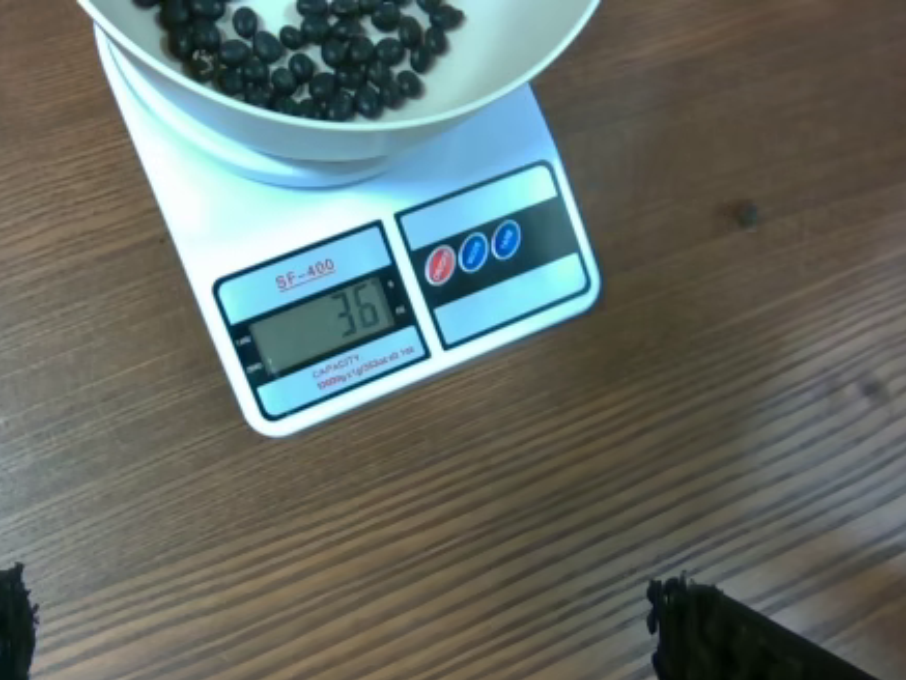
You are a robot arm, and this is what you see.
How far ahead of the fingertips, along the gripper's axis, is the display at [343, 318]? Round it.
Approximately 16cm.
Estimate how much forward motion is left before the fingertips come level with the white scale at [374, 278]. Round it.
17cm ahead.
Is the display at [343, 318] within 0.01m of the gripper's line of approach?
No.
